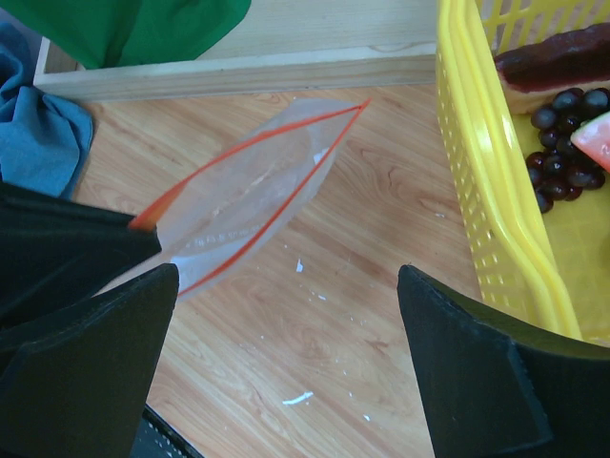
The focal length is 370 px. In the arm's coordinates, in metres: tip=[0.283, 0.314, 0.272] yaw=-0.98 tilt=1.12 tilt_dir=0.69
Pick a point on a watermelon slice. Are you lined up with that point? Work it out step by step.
Watermelon slice: pixel (597, 137)
Where the gripper would land if lowered vertically: (347, 302)
Offset right in the image ≈ 0.210 m
Offset up in the image ≈ 0.121 m
Image right, in the arm's axes = (cos(yaw), sin(yaw)) = (cos(-0.98), sin(-0.98)) = (0.557, -0.830)
Image up, in the arm's axes = (-sin(yaw), cos(yaw)) = (0.830, 0.557)
Move = offset right · image right + offset up · image up = 0.210 · (0.557, -0.830) + 0.121 · (0.830, 0.557) = (0.217, -0.107) m
Target = tip + move = (0.283, 0.314) + (0.217, -0.107) = (0.500, 0.207) m
Distance to move = √(0.217² + (-0.107)²) = 0.242 m
Lined up (within 0.02 m)? 0.242 ≥ 0.02, so no
